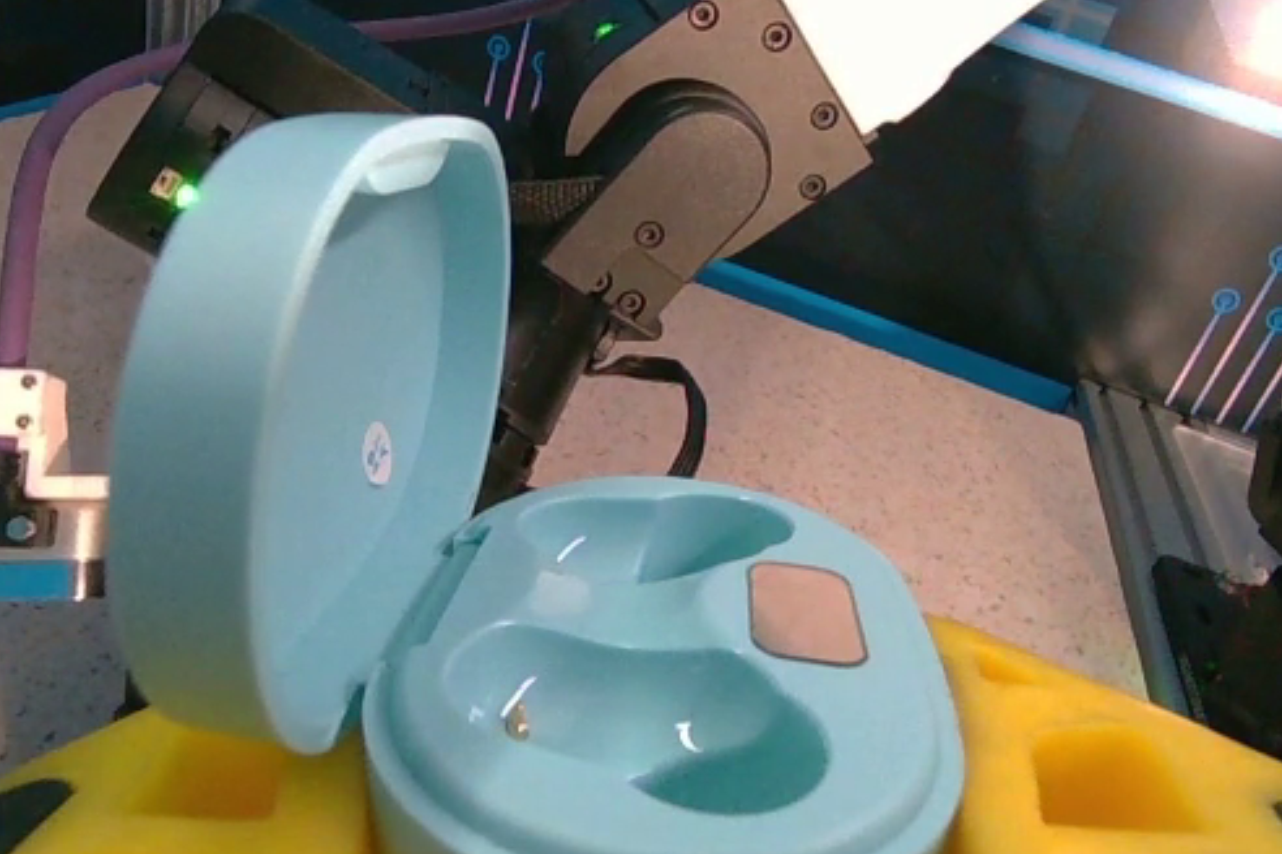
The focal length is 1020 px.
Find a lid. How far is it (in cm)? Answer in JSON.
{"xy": [313, 368], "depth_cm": 7.7}
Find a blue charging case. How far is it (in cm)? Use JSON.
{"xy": [647, 706], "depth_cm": 7.4}
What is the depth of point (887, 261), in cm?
72.6
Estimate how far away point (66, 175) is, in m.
0.59
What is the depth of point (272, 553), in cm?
6.8
